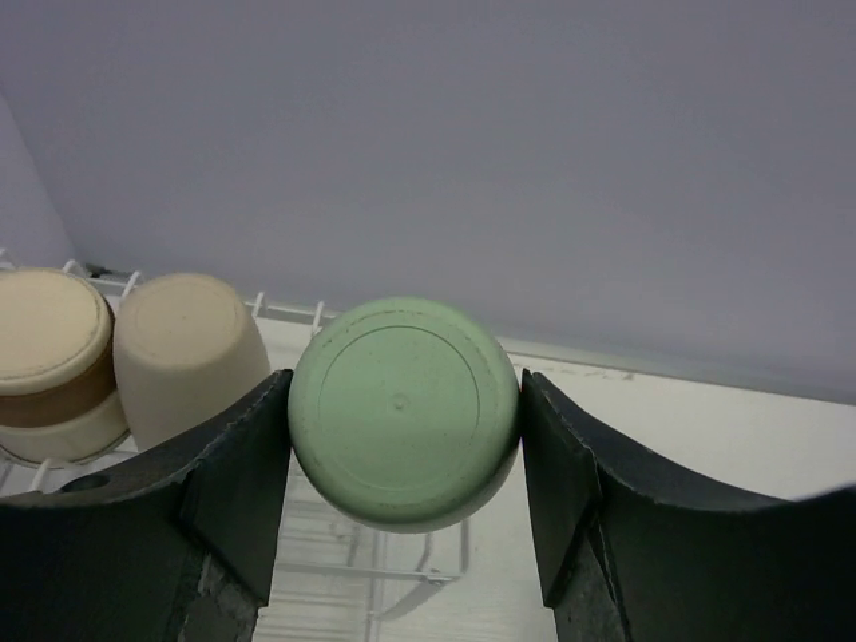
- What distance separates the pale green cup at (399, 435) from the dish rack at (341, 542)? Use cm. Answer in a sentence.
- The straight-line distance between the pale green cup at (399, 435) and the dish rack at (341, 542) is 43 centimetres.
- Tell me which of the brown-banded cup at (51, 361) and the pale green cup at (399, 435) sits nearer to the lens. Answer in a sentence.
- In the depth comparison of the brown-banded cup at (51, 361) and the pale green cup at (399, 435), the closer one is the pale green cup.
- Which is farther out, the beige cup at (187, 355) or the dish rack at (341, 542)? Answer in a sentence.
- Comparing the dish rack at (341, 542) and the beige cup at (187, 355), the more distant object is the dish rack.
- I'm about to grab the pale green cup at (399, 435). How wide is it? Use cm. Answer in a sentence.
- The width across the pale green cup at (399, 435) works out to 5 centimetres.
